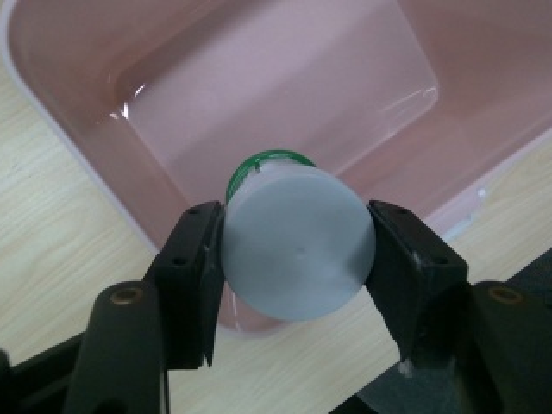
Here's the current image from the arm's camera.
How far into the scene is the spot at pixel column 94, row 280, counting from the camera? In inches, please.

10.3 in

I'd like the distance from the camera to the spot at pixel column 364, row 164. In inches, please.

11.1 in

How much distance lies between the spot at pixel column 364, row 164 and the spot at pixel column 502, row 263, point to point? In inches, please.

6.3 in

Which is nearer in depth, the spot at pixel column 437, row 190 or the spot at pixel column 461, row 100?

the spot at pixel column 437, row 190

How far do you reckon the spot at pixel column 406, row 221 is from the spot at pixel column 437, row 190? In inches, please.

3.9 in

